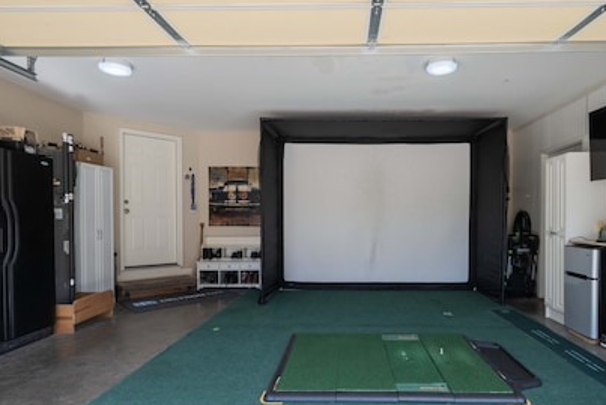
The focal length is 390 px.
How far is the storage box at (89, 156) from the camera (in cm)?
507.4
